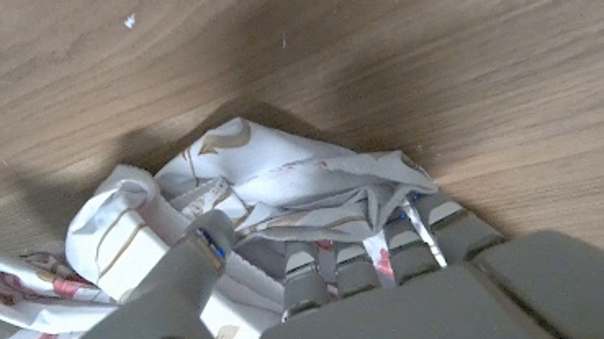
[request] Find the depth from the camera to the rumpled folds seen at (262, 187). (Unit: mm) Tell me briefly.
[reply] About 142 millimetres from the camera.
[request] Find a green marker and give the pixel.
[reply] No green marker in view, so I can't say.
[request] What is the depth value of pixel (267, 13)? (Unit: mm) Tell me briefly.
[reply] It's roughly 116 millimetres from the lens.
